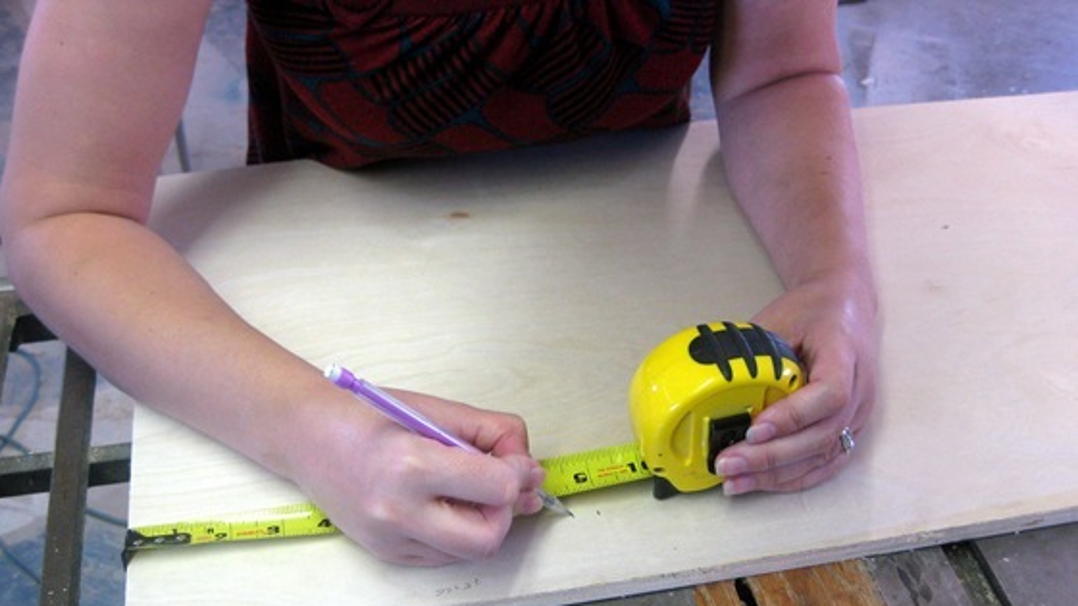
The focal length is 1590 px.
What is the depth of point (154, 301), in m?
0.839
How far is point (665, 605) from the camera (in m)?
0.794
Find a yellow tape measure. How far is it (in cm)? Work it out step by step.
Location: (663, 422)
Edges: (126, 549), (801, 376)
Apparent size = sqrt((801 - 126)^2 + (549 - 376)^2) = 697 px
Actual size ≈ 35.0 cm
Distance from the camera = focal length * actual size / apparent size = 1590 * 35.0 / 697 = 79.8 cm
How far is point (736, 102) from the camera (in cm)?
99.6
